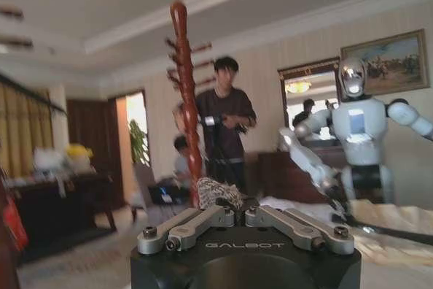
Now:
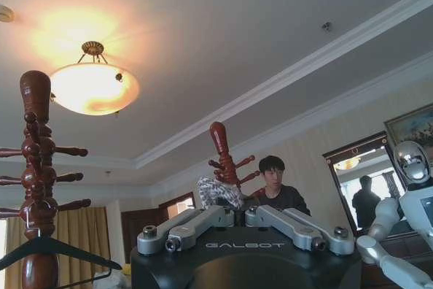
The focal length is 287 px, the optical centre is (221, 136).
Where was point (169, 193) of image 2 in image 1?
[119, 86]
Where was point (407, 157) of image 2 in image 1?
[350, 71]
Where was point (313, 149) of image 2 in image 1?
[269, 62]
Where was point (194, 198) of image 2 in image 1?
[145, 94]
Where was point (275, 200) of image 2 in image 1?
[224, 100]
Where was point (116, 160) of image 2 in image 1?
[62, 38]
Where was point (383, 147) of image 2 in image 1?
[333, 74]
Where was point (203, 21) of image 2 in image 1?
out of view
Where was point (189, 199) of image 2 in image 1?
[140, 95]
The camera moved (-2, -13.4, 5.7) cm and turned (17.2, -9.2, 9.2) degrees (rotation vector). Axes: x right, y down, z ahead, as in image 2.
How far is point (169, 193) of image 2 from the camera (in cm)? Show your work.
Match in image 1: (119, 86)
Lens distortion: small
With the camera's turn undone = (119, 86) rotated by (-17.2, 9.2, -9.2) degrees = (169, 186)
Disparity in y = 186 - 193 = -7 px, too small to triangulate
Estimated depth ≈ 535.5 cm
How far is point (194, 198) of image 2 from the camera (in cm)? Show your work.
Match in image 1: (145, 94)
Lens distortion: small
With the camera's turn undone = (145, 94) rotated by (-17.2, 9.2, -9.2) degrees = (194, 189)
Disparity in y = 189 - 198 = -9 px, too small to triangulate
Estimated depth ≈ 491.1 cm
